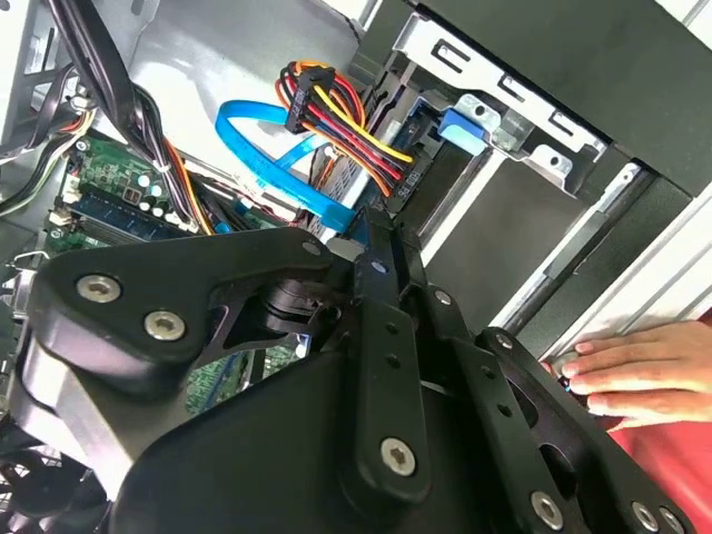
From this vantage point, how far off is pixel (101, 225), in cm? approximately 29.3 centimeters
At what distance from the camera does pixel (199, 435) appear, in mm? approximately 61 millimeters
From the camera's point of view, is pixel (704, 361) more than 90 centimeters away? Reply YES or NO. NO
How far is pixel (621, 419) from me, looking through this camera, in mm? approximately 398 millimeters
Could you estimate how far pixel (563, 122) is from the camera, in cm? approximately 14.7 centimeters
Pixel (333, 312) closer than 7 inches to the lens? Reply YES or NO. YES
